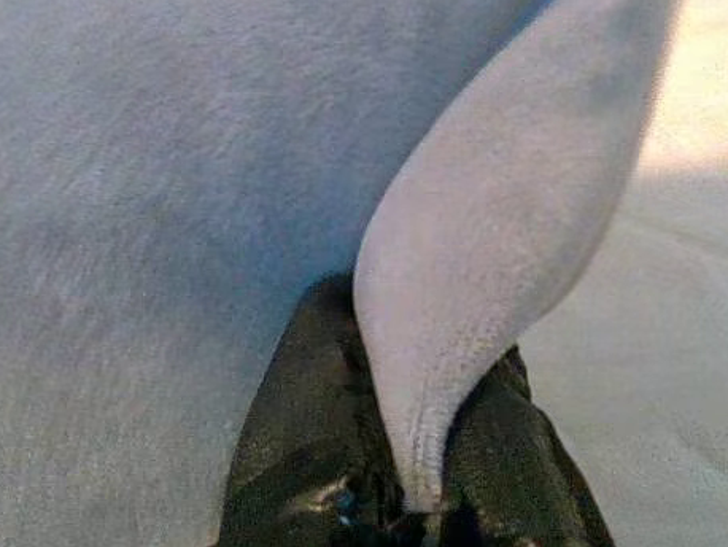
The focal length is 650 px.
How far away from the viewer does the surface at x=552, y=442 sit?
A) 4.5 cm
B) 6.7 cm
B
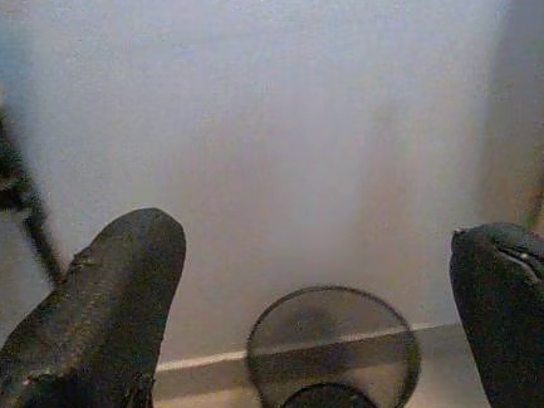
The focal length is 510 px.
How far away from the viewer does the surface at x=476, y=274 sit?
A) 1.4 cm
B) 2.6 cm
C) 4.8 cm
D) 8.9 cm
D
